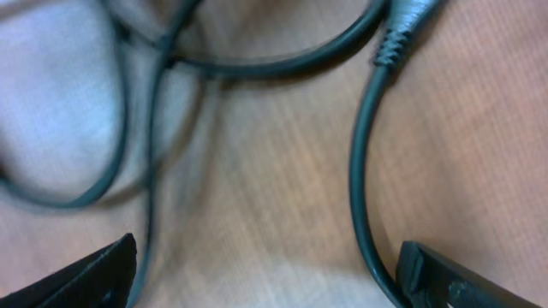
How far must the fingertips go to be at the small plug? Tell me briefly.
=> About 9.3 centimetres straight-line.
